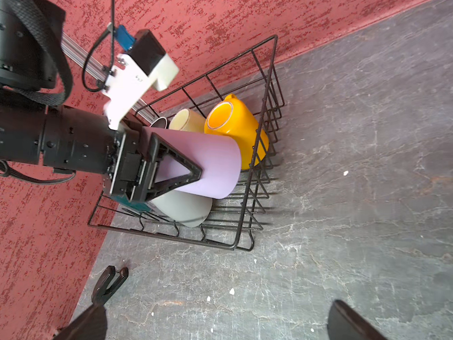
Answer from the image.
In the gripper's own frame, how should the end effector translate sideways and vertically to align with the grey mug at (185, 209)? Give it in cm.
left by 5.4, then down by 12.5

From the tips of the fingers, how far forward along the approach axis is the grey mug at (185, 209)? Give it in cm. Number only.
28.1

